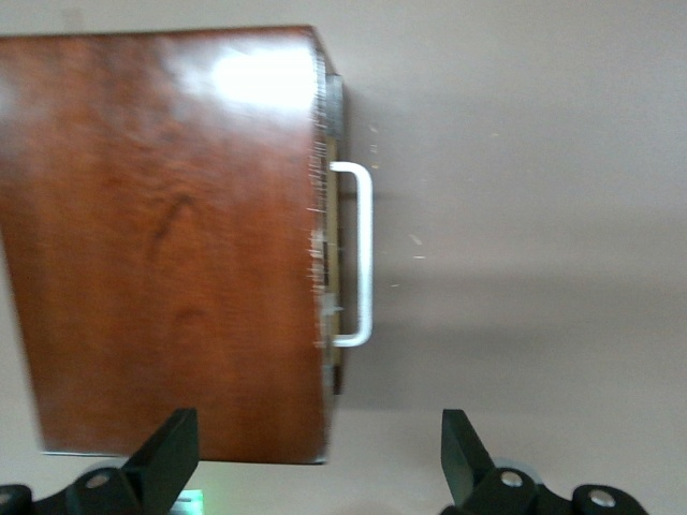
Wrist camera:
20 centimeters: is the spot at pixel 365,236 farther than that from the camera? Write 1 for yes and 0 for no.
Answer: 1
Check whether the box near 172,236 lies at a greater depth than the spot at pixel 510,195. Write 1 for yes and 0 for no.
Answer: 0
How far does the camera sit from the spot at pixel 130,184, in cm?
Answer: approximately 31.1 centimeters
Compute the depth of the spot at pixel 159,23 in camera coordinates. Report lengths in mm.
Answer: approximately 486 millimeters
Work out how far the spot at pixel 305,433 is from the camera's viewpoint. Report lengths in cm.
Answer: approximately 34.8 centimeters
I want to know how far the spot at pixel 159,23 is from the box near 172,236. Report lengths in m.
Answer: approximately 0.324 meters
